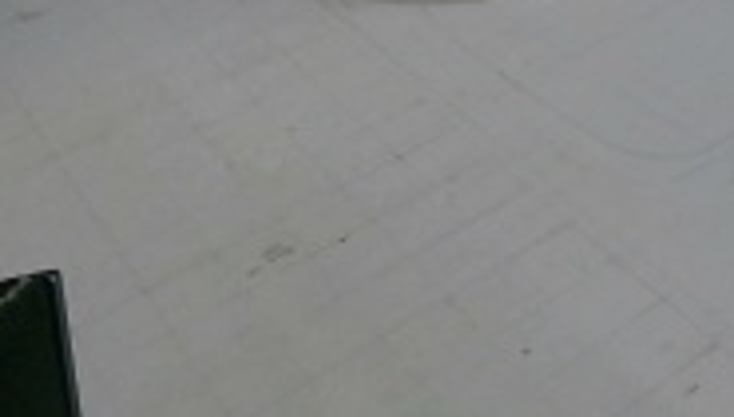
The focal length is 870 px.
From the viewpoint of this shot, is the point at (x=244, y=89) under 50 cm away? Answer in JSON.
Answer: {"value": true}
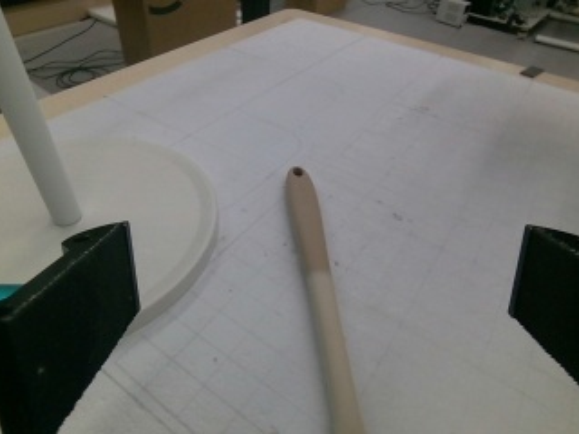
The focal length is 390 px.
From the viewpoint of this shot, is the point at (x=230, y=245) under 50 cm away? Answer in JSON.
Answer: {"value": true}
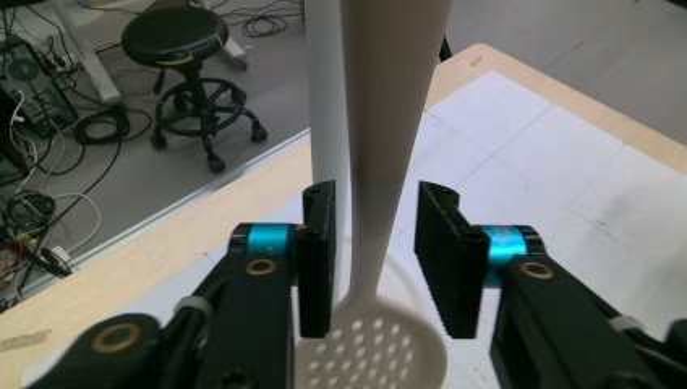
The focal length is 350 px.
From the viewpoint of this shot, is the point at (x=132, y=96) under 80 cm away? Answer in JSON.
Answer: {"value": false}
